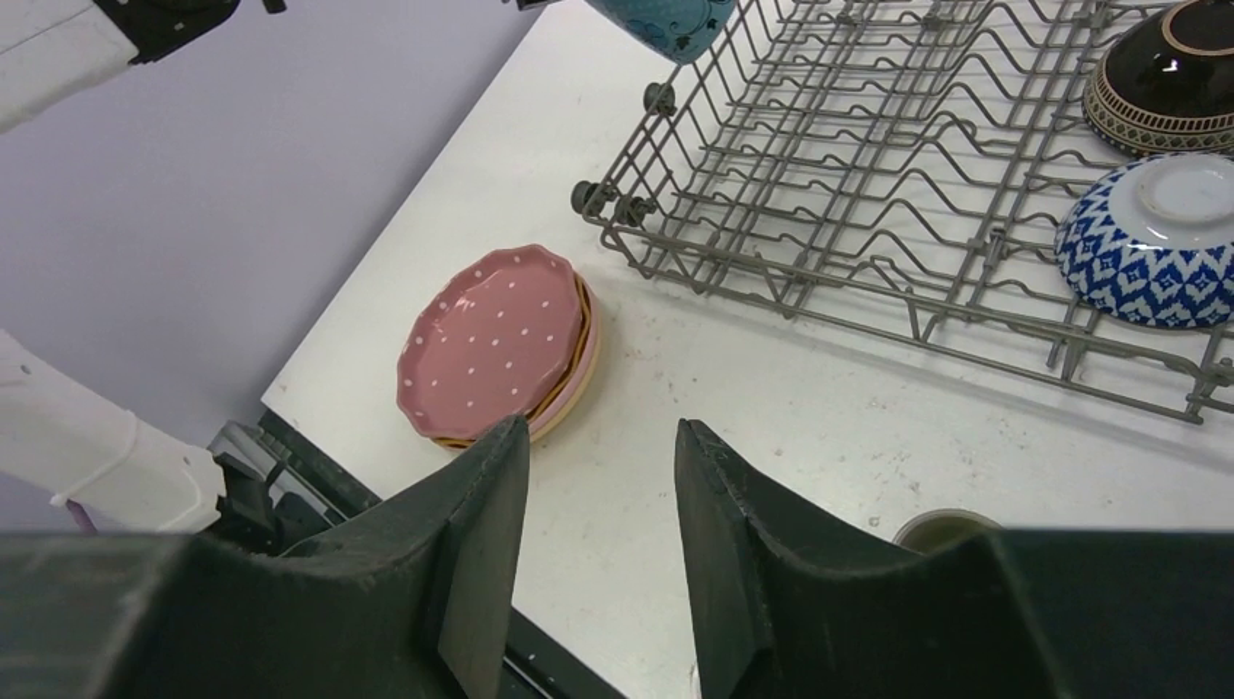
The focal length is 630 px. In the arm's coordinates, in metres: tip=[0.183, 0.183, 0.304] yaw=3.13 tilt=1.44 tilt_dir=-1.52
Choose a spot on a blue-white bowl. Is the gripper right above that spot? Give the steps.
Blue-white bowl: pixel (1145, 229)
Spot straight below the gripper: (836, 615)
Offset right in the image ≈ 0.218 m
Offset up in the image ≈ 0.183 m
Image right, in the arm's axes = (cos(yaw), sin(yaw)) = (cos(3.13), sin(3.13)) = (-1.000, 0.012)
Image up, in the arm's axes = (-sin(yaw), cos(yaw)) = (-0.012, -1.000)
Move = offset right × image right + offset up × image up = 0.218 × (-1.000, 0.012) + 0.183 × (-0.012, -1.000) = (-0.220, -0.180) m
Goal = tip + move = (0.183, 0.183) + (-0.220, -0.180) = (-0.037, 0.003) m
Length of the move = √((-0.220)² + (-0.180)²) = 0.284 m
Lined up (within 0.02 m)? 0.284 ≥ 0.02, so no
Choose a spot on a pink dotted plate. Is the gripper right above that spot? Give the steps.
Pink dotted plate: pixel (495, 331)
Spot straight below the gripper: (836, 615)
Offset right in the image ≈ -0.245 m
Offset up in the image ≈ 0.252 m
Image right, in the arm's axes = (cos(yaw), sin(yaw)) = (cos(3.13), sin(3.13)) = (-1.000, 0.012)
Image up, in the arm's axes = (-sin(yaw), cos(yaw)) = (-0.012, -1.000)
Move = offset right × image right + offset up × image up = -0.245 × (-1.000, 0.012) + 0.252 × (-0.012, -1.000) = (0.242, -0.255) m
Goal = tip + move = (0.183, 0.183) + (0.242, -0.255) = (0.425, -0.072) m
Length of the move = √(0.242² + (-0.255)²) = 0.352 m
Lined up (within 0.02 m)? 0.352 ≥ 0.02, so no
